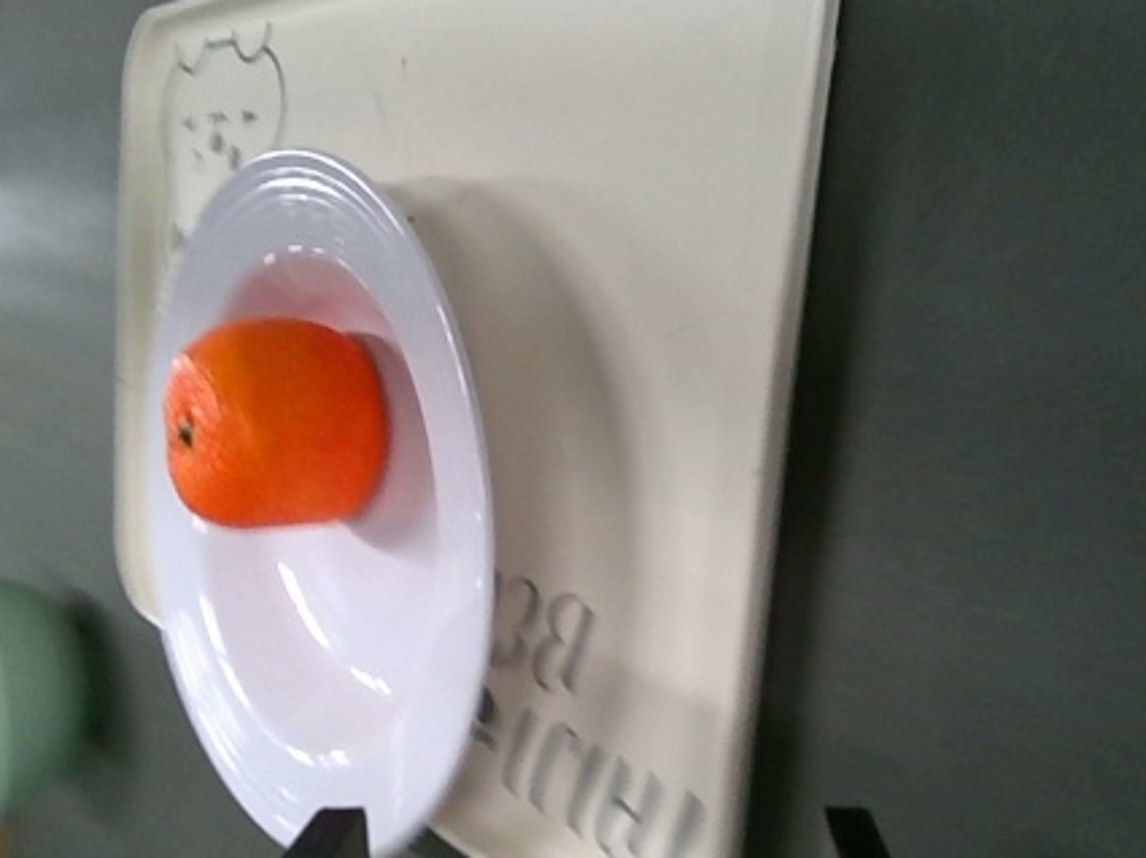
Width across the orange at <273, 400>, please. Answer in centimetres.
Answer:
6.5
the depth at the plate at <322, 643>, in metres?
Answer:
0.364
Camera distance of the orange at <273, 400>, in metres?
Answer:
0.302
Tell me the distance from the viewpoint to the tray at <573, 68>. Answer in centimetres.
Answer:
26.8
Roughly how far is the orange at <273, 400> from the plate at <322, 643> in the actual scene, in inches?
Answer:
4.0
